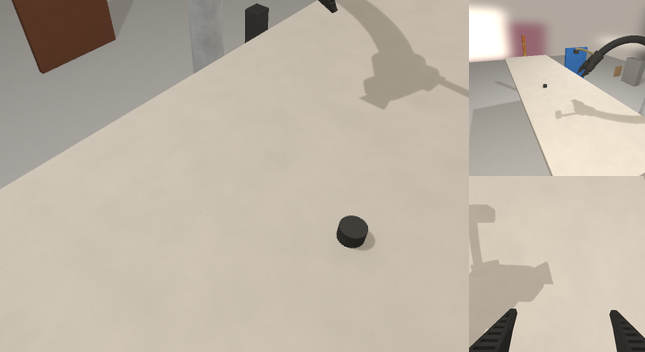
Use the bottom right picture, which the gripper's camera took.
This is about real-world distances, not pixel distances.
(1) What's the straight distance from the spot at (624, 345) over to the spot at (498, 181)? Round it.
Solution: around 36 centimeters
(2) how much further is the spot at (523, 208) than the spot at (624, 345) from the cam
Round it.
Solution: around 21 centimeters
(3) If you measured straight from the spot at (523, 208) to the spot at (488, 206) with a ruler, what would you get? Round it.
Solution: around 7 centimeters
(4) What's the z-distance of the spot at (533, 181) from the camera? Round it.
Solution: around 31 centimeters
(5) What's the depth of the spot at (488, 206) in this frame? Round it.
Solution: around 32 centimeters
